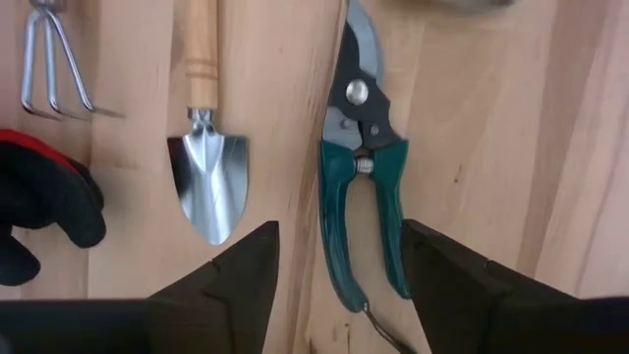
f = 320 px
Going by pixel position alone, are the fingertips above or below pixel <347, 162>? The fingertips appear below pixel <347, 162> in the photo.
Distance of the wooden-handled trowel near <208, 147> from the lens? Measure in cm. Close to 18.0 cm.
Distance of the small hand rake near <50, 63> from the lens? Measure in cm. Close to 16.6 cm.
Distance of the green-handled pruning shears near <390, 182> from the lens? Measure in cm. Close to 17.4 cm.
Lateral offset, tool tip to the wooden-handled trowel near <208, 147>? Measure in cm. 6.9 cm to the left or so.
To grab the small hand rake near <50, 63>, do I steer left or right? Left!
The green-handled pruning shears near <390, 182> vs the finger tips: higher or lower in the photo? The green-handled pruning shears near <390, 182> is higher in the photo.
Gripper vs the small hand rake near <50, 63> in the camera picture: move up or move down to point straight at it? Needs to go up.
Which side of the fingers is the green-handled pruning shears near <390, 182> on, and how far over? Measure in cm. Probably 3.2 cm to the right.
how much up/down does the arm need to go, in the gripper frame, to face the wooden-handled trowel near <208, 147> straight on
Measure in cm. The wooden-handled trowel near <208, 147> is 0.9 cm up.
